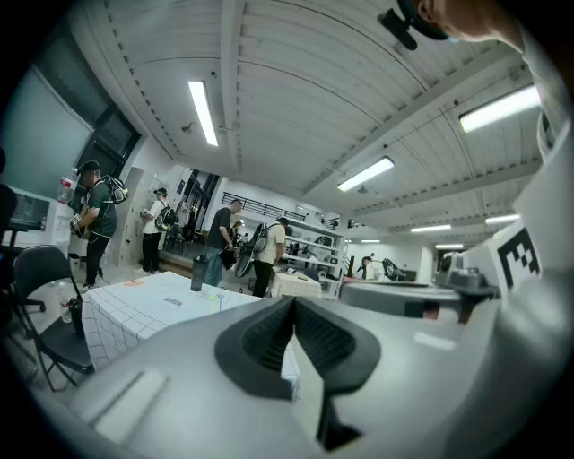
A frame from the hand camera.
> Now determine: the spot at x=403, y=185 or the spot at x=346, y=142, which is farther from the camera? Use a full sentence.
Measured from the camera, the farther of the spot at x=403, y=185 and the spot at x=346, y=142 is the spot at x=403, y=185.
> From where this photo was taken, how far away is the spot at x=333, y=165? Use a full sentence.
The spot at x=333, y=165 lies at roughly 2.35 meters from the camera.
> What depth does the camera see the spot at x=381, y=124 at? Use a full sentence.
In camera coordinates, the spot at x=381, y=124 has a depth of 1.29 meters.
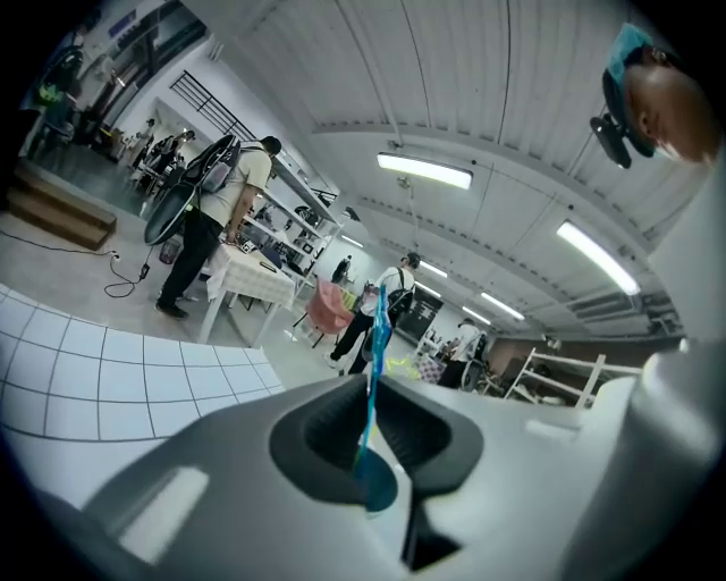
> Now determine: the spot at x=441, y=286 or the spot at x=457, y=166, which is farther from the camera? Use a full sentence.
Measured from the camera, the farther of the spot at x=441, y=286 and the spot at x=457, y=166 is the spot at x=441, y=286.
> From where this photo was taken, how far away is the spot at x=505, y=179? Use a full sentence.
The spot at x=505, y=179 lies at roughly 1.39 meters from the camera.
> What depth does the camera see the spot at x=473, y=311 at? Use a full sentence.
In camera coordinates, the spot at x=473, y=311 has a depth of 4.36 meters.
